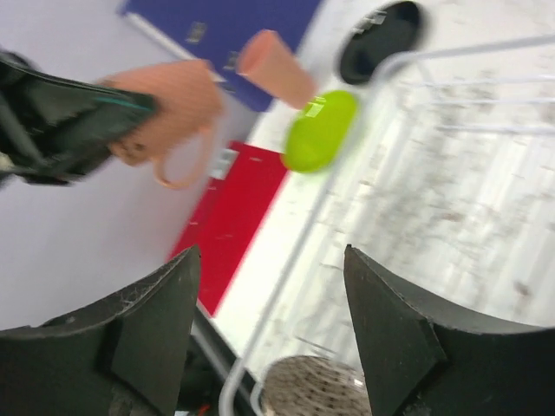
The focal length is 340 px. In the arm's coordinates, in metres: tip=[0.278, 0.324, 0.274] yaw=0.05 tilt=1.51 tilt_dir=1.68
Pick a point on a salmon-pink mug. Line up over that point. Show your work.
Salmon-pink mug: pixel (182, 86)
Where the gripper would land: (472, 352)
Gap right in the picture ≈ -0.050 m
Gap up in the picture ≈ 0.136 m
Picture right, in the arm's axes = (cos(yaw), sin(yaw)) = (cos(0.05), sin(0.05)) = (0.999, 0.050)
Picture up, in the arm's axes = (-sin(yaw), cos(yaw)) = (-0.050, 0.999)
Move = gap right * picture right + gap up * picture up = -0.050 * (0.999, 0.050) + 0.136 * (-0.050, 0.999) = (-0.057, 0.133) m
Goal = tip + move = (0.278, 0.324) + (-0.057, 0.133) = (0.221, 0.457) m
Length of the move = sqrt((-0.057)^2 + 0.133^2) = 0.145 m
Lined up before moving (within 0.02 m)? 0.145 >= 0.02, so no
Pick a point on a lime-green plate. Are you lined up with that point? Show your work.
Lime-green plate: pixel (318, 130)
Where the gripper would land: (472, 352)
Gap right in the picture ≈ -0.116 m
Gap up in the picture ≈ 0.364 m
Picture right, in the arm's axes = (cos(yaw), sin(yaw)) = (cos(0.05), sin(0.05)) = (0.999, 0.050)
Picture up, in the arm's axes = (-sin(yaw), cos(yaw)) = (-0.050, 0.999)
Move = gap right * picture right + gap up * picture up = -0.116 * (0.999, 0.050) + 0.364 * (-0.050, 0.999) = (-0.134, 0.358) m
Goal = tip + move = (0.278, 0.324) + (-0.134, 0.358) = (0.144, 0.682) m
Length of the move = sqrt((-0.134)^2 + 0.358^2) = 0.382 m
Lined up (within 0.02 m)? 0.382 >= 0.02, so no
